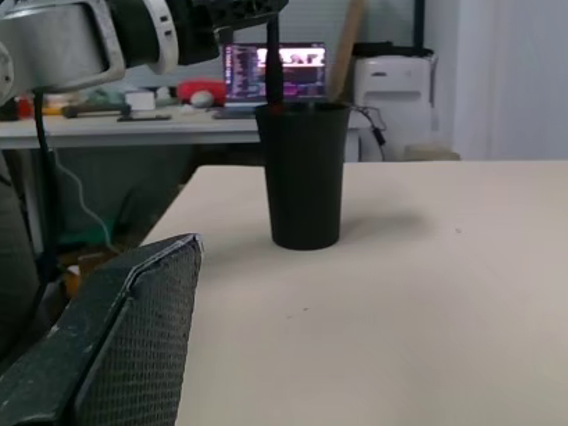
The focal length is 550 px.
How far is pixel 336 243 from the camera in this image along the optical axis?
1.573 ft

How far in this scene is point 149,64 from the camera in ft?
1.305

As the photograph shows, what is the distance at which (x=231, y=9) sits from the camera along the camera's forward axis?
401 millimetres

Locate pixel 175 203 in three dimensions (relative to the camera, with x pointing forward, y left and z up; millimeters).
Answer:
(637, 122, 11)

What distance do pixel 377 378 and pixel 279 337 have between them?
0.231ft

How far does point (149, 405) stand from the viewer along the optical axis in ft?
0.244

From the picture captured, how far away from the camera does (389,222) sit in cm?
52.2

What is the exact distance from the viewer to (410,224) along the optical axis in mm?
516

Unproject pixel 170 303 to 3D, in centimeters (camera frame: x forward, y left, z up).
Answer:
(8.6, 1.7, -1.4)

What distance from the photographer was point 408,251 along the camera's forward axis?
45.3 centimetres

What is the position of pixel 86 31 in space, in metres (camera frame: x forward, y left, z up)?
(0.359, 0.124, 0.116)

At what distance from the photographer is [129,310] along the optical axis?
2.81 inches

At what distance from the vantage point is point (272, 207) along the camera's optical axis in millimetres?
459
